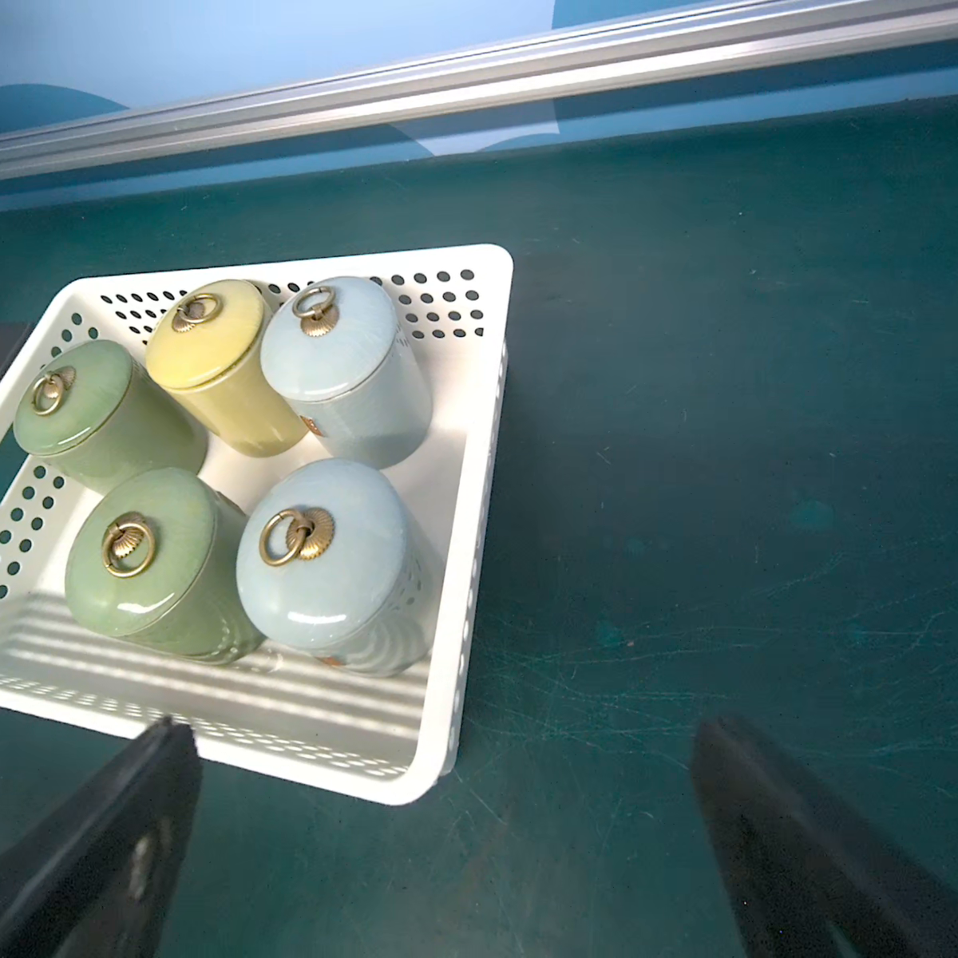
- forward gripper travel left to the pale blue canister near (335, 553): 12.6 centimeters
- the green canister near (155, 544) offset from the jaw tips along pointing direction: 14.7 centimeters
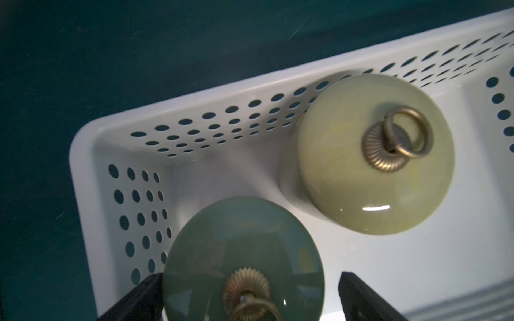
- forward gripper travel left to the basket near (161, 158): 7.6 centimeters
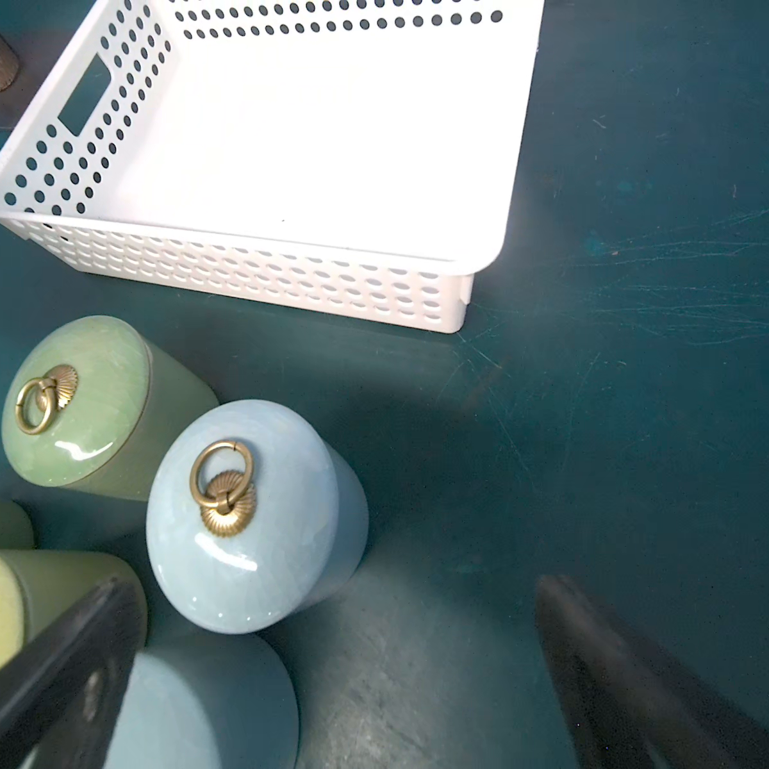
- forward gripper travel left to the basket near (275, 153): 32.9 centimeters
